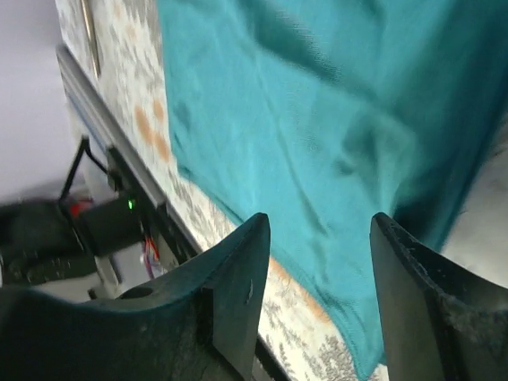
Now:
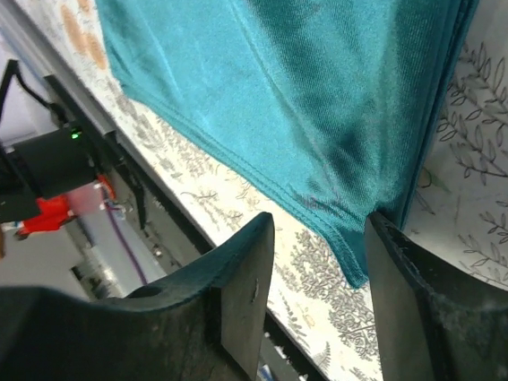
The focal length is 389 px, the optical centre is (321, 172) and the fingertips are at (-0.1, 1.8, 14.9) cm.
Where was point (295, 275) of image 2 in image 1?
[321, 366]
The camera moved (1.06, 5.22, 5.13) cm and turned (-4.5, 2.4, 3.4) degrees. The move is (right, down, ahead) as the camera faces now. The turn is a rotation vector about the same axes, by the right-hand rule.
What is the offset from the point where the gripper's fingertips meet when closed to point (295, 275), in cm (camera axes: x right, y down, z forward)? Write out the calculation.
Match in image 1: (321, 366)
Lens distortion: small
Without the rotation = (321, 366) rotated by (4.5, -2.4, -3.4) degrees = (315, 329)
Disparity in y = 329 - 275 = 54 px
Pixels from centre = 329 - 172 = 157 px
Depth = (focal length * move down - pixels from centre * move ahead) / disparity = (389 * 5.22 - 157 * 5.13) / 54 = (2030.58 - 805.41) / 54 = 1225.17 / 54 = 22.7 cm
Right of the camera = (x - centre x) * depth / focal length = (295 - 321) * 22.7 / 389 = -1.5 cm
Down from the camera = (y - centre y) * depth / focal length = (275 - 172) * 22.7 / 389 = 6.0 cm
Offset = (right, down, depth) - fingertips = (-1.5, 6.0, 22.7) - (-0.1, 1.8, 14.9) = (-1.4, 4.2, 7.8) cm
Would the fingertips close on that exact spot? no
